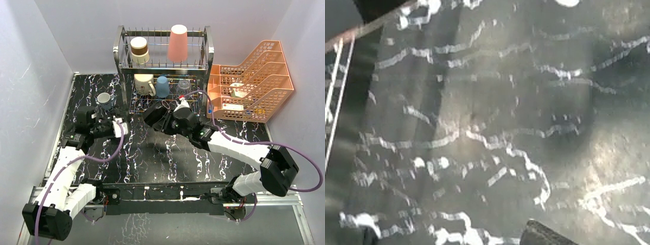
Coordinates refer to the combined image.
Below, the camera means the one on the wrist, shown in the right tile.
* **camera-to-point at (344, 141) distance:** 40.1 cm
* **measured depth of the point at (419, 124):** 37.7 cm
* **d_depth(the point at (416, 37), the point at (557, 97)):** 5.5 cm
